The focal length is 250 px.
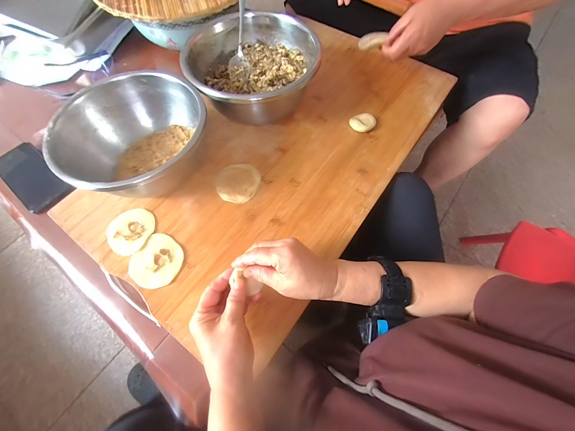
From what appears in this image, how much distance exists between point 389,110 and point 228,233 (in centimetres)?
40.9

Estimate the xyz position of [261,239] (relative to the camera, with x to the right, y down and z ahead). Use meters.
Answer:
(-0.043, 0.039, 0.398)

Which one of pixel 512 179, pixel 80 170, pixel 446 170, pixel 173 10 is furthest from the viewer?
pixel 512 179

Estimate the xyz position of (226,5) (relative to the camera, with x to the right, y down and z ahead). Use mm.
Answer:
(-123, -424, 497)

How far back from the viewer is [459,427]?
0.168 m

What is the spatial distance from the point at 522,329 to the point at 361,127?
15.24 inches

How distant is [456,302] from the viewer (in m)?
0.283

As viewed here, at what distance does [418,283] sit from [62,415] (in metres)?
0.962

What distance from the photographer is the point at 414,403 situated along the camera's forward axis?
204 mm

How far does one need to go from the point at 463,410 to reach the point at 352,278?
0.144m

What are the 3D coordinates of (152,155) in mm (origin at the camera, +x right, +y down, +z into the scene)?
(-248, -109, 449)

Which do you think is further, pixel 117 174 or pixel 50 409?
pixel 50 409

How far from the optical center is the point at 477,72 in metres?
0.529

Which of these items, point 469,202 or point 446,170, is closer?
point 446,170

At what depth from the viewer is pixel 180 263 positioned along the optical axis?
1.254ft

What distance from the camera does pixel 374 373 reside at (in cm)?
25.3

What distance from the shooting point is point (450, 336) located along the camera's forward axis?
235 mm

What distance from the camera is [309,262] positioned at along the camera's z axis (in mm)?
288

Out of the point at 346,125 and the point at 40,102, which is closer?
the point at 346,125

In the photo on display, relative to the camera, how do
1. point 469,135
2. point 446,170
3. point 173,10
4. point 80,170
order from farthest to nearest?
point 446,170 → point 469,135 → point 173,10 → point 80,170

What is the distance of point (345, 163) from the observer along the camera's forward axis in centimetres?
45.8

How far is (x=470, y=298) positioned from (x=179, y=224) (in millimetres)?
417

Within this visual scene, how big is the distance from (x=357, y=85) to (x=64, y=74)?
694mm
